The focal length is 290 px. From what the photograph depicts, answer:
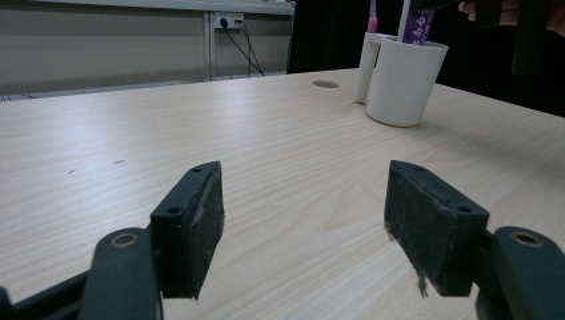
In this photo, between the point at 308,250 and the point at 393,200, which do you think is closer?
the point at 393,200

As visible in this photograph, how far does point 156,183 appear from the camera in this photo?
21.7cm

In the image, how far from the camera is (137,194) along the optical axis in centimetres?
20.4

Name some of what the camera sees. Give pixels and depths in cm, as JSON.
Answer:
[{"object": "cup", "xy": [404, 80], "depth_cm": 33.1}]

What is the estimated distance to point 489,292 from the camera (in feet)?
0.205

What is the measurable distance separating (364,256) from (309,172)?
9.4cm

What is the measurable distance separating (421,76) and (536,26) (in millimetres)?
111

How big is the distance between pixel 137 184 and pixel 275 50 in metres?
1.689

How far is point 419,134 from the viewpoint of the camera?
1.154 feet

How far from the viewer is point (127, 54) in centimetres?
135.7

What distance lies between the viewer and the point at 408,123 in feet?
1.176

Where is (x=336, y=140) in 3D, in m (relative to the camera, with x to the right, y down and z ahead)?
(0.058, -0.021, 0.313)

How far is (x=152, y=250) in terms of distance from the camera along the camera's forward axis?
65mm

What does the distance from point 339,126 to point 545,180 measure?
0.682ft

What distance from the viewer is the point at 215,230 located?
0.094 m

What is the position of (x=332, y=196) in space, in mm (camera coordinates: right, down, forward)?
(38, 28, 223)

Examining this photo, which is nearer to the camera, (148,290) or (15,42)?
(148,290)
